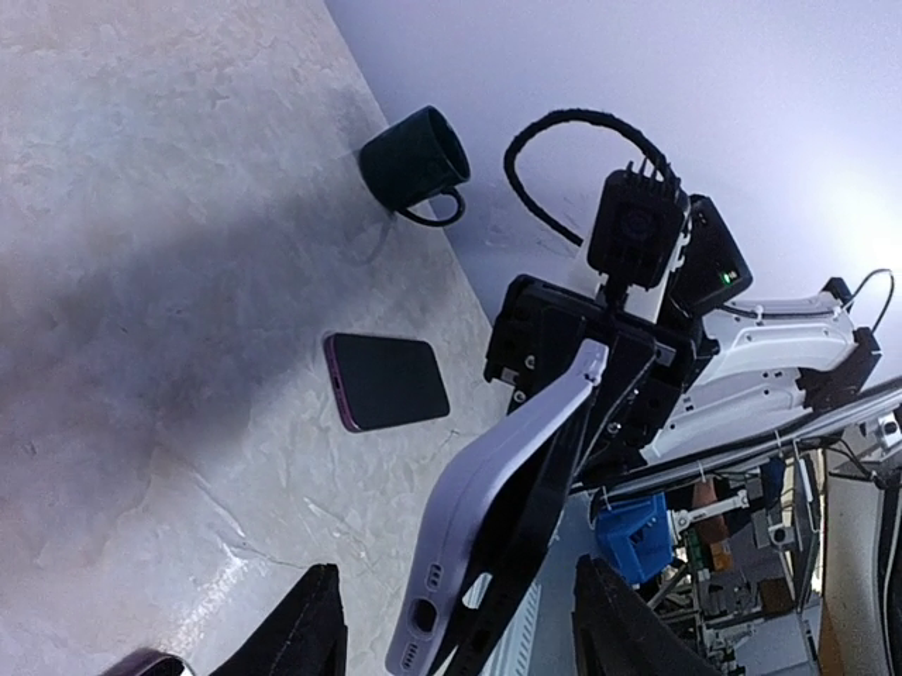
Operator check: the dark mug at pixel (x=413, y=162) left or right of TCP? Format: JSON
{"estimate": "left"}
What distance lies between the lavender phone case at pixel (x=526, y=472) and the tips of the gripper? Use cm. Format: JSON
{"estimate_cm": 2.9}
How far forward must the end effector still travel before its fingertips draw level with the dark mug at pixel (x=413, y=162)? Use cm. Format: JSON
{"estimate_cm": 42.5}
